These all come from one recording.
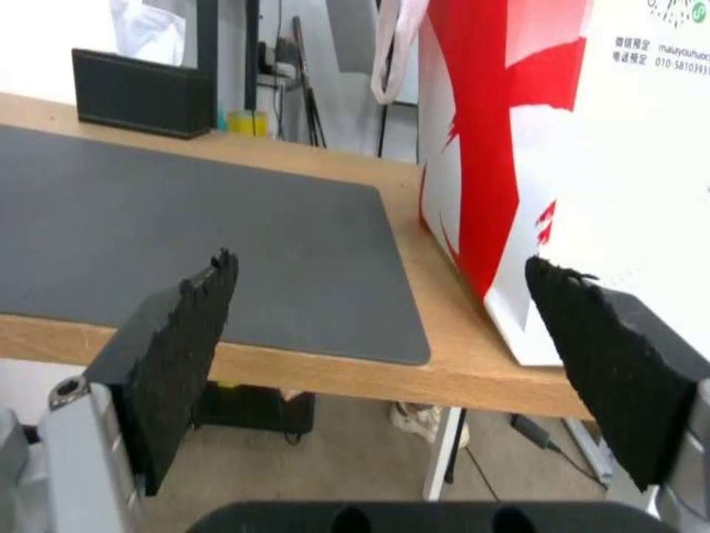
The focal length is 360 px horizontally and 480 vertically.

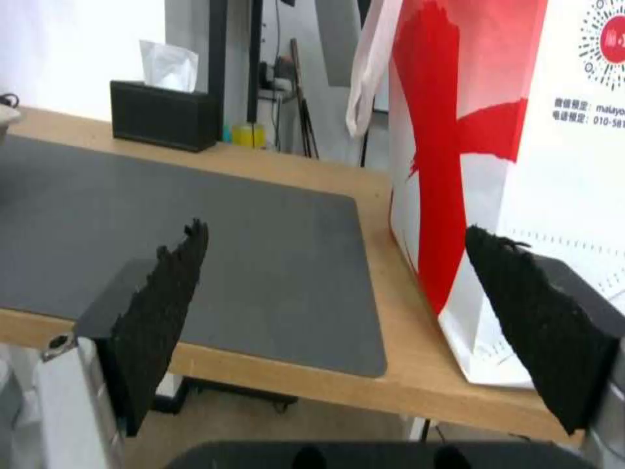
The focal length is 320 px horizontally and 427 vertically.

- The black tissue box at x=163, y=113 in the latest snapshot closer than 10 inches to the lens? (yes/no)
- No
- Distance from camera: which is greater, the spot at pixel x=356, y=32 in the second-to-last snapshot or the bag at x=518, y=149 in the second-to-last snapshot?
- The spot at pixel x=356, y=32 in the second-to-last snapshot is the more distant one.
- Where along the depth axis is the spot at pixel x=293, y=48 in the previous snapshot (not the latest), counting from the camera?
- It's about 97.7 inches away.
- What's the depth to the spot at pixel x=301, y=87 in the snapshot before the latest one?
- About 102.4 inches from the camera.
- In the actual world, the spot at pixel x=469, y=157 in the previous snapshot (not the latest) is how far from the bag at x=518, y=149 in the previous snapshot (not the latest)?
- Estimated: 2.0 inches.
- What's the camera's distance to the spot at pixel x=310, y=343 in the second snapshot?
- Roughly 11.0 inches from the viewpoint.
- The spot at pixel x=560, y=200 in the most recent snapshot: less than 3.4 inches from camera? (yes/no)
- No
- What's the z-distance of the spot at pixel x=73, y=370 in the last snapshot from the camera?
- 2.7 inches from the camera.
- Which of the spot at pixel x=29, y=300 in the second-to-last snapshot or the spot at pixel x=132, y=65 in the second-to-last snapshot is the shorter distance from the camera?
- Going with the spot at pixel x=29, y=300 in the second-to-last snapshot.
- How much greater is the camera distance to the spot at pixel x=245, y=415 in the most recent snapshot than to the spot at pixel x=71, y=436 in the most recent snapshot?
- Looks like 46.7 inches.
